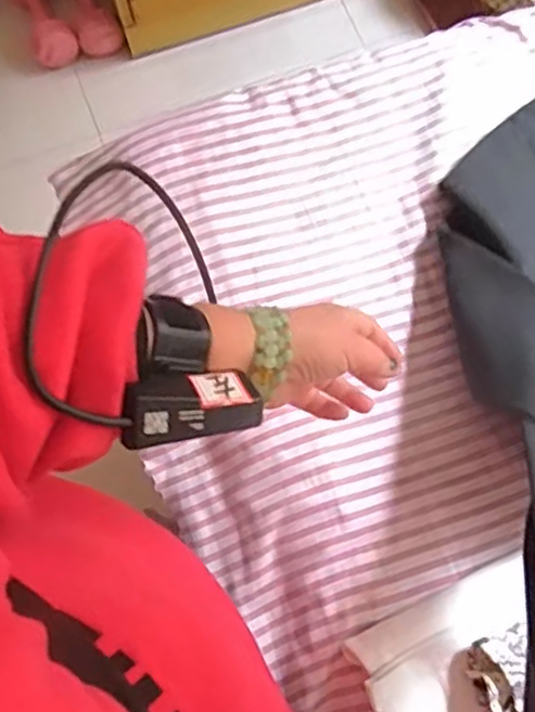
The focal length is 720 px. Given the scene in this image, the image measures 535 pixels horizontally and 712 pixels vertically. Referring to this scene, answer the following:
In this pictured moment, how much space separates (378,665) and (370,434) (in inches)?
7.95

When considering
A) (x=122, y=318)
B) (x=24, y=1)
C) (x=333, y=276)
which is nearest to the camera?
(x=122, y=318)

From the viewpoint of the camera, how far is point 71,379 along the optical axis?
0.336 meters

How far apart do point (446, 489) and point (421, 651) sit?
0.147 m

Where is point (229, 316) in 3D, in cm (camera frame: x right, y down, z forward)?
(-2.2, -2.3, 42.7)

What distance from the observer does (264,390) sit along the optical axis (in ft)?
1.434

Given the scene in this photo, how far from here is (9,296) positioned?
1.052 feet

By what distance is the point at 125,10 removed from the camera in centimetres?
141.1

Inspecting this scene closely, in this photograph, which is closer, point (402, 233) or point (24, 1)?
point (402, 233)

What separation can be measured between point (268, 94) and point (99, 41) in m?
0.875

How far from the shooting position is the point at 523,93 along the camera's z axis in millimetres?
772

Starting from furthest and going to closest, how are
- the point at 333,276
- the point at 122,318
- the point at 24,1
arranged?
the point at 24,1
the point at 333,276
the point at 122,318

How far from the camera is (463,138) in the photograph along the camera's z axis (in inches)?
29.68

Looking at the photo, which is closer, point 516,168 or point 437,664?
point 437,664

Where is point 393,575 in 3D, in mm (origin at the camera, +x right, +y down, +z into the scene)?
(113, 196, 630)

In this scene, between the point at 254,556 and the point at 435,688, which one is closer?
the point at 435,688

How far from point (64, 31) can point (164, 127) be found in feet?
2.890

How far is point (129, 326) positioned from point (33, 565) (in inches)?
5.05

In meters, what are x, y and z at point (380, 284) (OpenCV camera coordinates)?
(0.114, -0.071, 0.715)

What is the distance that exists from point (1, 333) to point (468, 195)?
533mm

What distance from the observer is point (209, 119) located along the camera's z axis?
75.9cm

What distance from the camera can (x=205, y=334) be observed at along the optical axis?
1.330ft

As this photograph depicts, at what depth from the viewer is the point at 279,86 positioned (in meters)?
0.773
